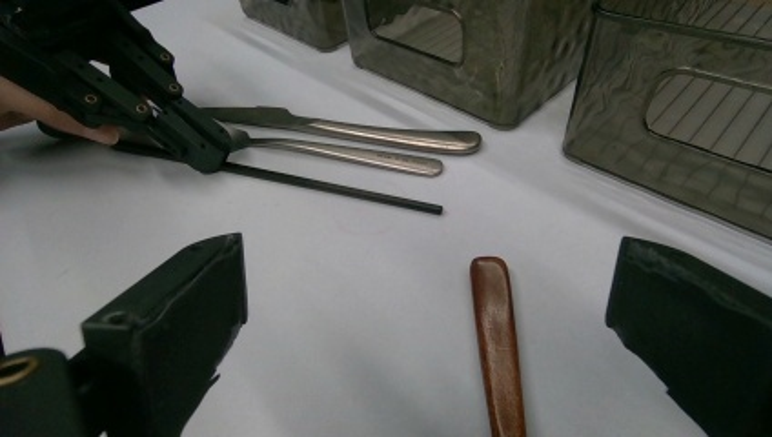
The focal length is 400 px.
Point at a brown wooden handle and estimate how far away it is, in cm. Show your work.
Pixel: (492, 290)
Edges: (478, 349), (516, 345)
Size in the image = √((516 - 478)² + (349 - 345)²) = 38 px
Real size ≈ 1.4 cm
Distance from the camera = focal length · real size / size in the image = 400 · 1.4 / 38 = 14.7 cm
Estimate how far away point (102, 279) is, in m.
0.199
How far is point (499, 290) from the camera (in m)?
0.159
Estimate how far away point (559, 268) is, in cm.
16.8
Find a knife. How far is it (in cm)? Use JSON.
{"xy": [436, 141], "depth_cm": 22.9}
